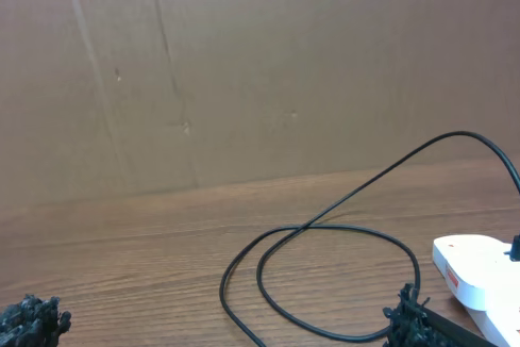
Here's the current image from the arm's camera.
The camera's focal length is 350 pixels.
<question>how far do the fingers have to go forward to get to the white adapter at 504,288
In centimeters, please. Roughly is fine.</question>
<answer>approximately 14cm</answer>
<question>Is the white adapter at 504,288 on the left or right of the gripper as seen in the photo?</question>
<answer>right</answer>
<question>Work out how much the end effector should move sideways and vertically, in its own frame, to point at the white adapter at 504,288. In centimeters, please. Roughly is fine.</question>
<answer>right: 21cm, down: 11cm</answer>
